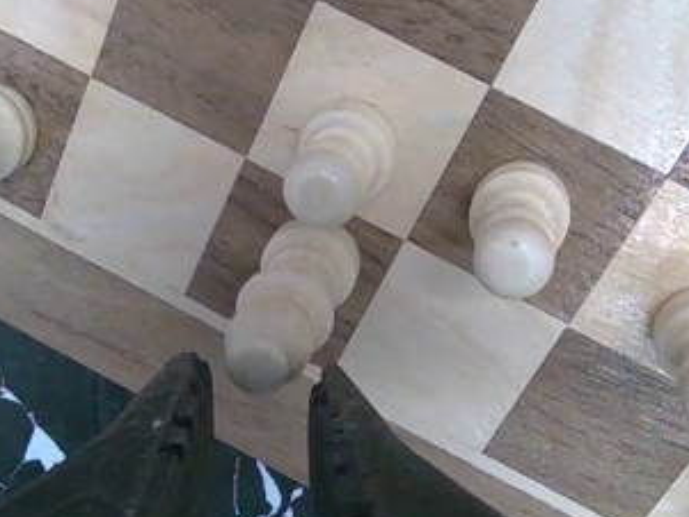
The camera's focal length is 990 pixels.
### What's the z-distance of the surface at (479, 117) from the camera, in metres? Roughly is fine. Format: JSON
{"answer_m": 0.16}

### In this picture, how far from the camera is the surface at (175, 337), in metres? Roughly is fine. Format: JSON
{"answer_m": 0.18}

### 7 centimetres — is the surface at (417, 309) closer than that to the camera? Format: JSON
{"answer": false}

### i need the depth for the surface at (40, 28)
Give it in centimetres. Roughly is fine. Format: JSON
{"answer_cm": 17}

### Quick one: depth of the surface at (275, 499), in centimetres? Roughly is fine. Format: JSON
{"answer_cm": 22}

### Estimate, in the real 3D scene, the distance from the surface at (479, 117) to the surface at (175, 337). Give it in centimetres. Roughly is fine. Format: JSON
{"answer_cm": 7}

